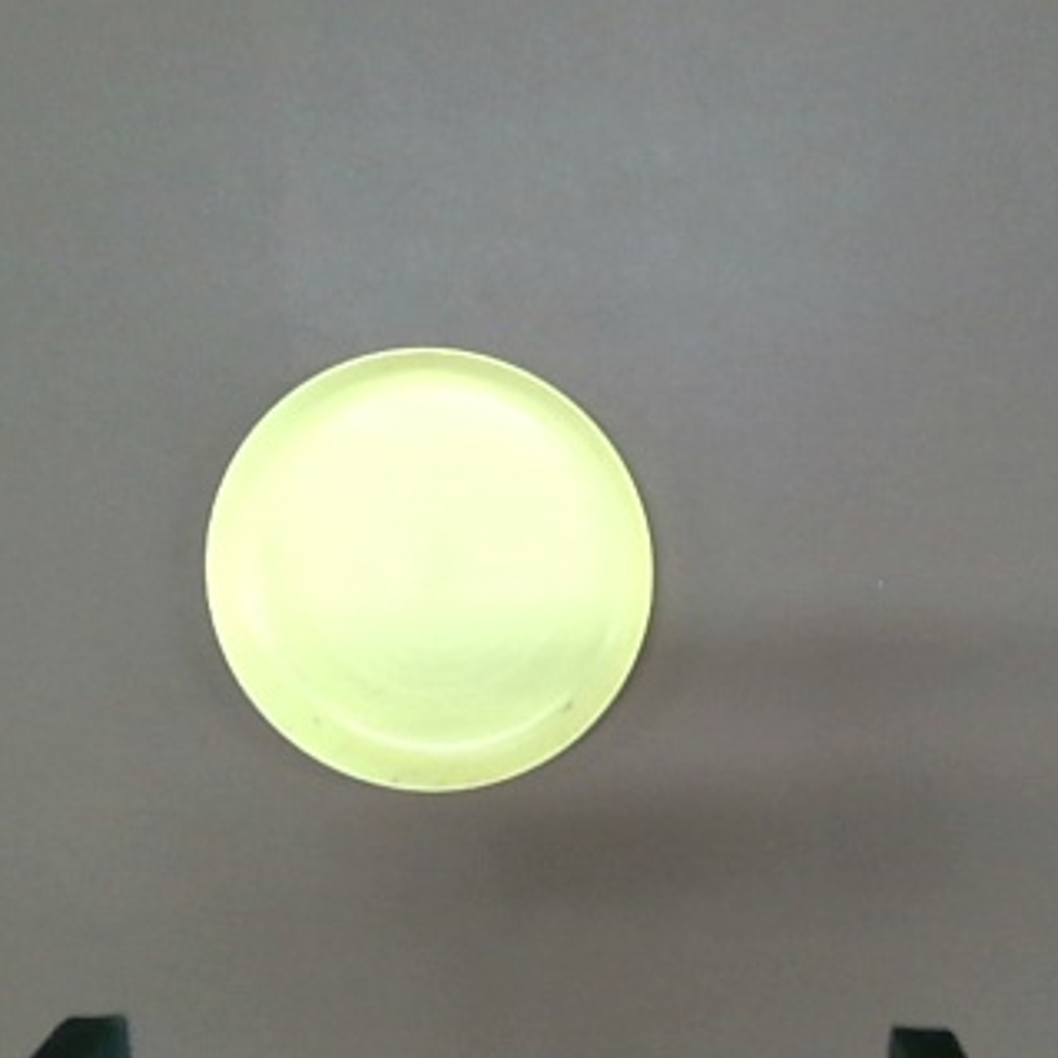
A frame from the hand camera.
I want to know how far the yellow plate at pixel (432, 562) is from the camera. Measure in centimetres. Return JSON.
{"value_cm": 54.3}
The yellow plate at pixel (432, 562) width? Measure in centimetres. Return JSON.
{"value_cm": 18.6}
